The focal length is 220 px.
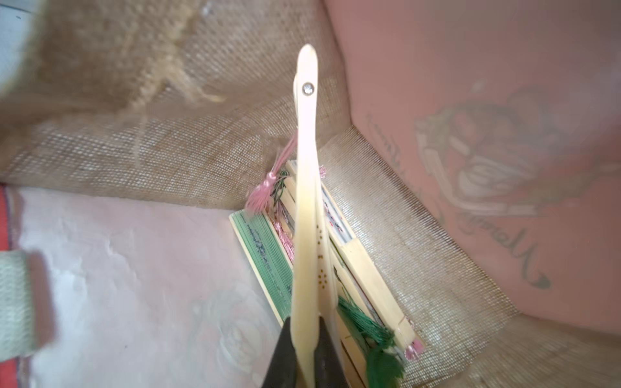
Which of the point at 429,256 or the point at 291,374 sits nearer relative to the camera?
the point at 291,374

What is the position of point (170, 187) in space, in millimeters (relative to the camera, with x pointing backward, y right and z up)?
(-197, -122, 13)

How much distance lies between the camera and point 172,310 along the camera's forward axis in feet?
0.589

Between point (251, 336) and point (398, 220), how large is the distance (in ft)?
0.604

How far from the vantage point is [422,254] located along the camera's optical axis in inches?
9.03

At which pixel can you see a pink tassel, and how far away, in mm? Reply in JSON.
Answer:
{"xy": [265, 188], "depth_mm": 255}

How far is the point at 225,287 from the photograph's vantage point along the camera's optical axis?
0.212 metres

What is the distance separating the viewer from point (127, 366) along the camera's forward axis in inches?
5.82

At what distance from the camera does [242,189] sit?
0.244 meters

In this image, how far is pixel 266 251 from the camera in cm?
24.7

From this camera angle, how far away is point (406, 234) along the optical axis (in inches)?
9.26

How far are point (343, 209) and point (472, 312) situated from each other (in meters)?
0.158

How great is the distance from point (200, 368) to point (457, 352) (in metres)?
0.236

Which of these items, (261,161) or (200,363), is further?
(261,161)

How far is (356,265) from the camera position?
242 millimetres

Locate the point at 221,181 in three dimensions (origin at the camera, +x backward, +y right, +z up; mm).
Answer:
(-223, -86, 19)

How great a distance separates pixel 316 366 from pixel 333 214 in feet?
0.626

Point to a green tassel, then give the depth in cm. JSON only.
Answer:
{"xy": [366, 326], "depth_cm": 22.6}

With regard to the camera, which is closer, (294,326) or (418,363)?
(294,326)
